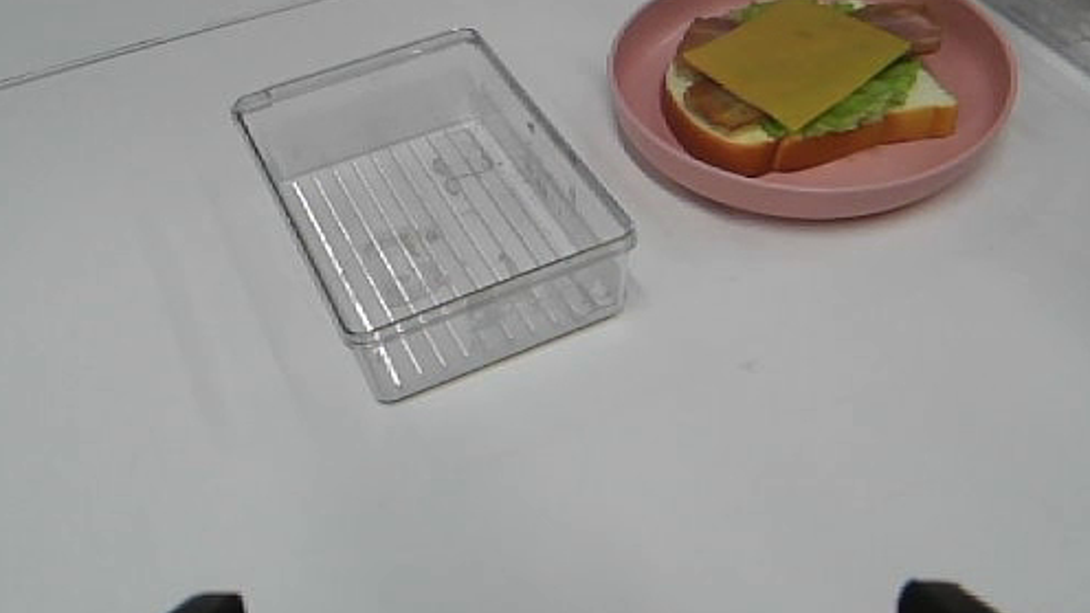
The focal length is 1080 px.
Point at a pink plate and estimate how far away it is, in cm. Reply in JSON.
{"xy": [882, 179], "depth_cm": 54.3}
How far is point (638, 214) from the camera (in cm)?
54.5
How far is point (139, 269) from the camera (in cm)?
53.7
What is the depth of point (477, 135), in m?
0.594
